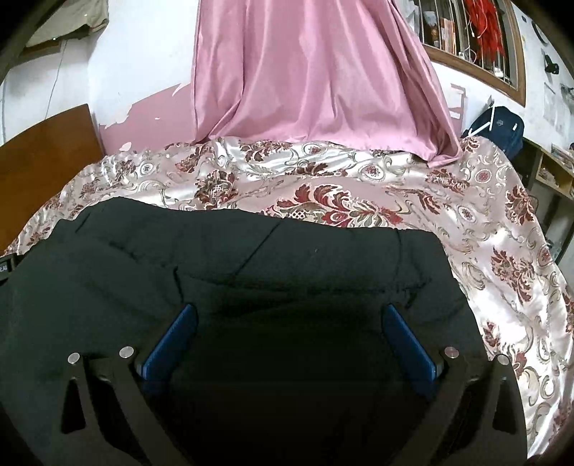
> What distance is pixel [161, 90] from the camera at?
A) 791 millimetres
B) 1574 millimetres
A
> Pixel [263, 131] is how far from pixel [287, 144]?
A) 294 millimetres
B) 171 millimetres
A
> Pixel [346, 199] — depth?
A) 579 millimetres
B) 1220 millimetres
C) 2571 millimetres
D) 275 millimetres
D
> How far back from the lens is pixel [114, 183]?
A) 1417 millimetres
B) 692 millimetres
B
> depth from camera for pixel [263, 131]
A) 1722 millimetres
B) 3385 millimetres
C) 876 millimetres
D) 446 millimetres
C
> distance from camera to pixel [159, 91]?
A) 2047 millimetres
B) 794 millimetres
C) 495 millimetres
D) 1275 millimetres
B
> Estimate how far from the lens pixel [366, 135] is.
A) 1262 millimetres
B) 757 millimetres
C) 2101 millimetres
B
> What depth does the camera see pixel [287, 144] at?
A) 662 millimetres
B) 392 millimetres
A
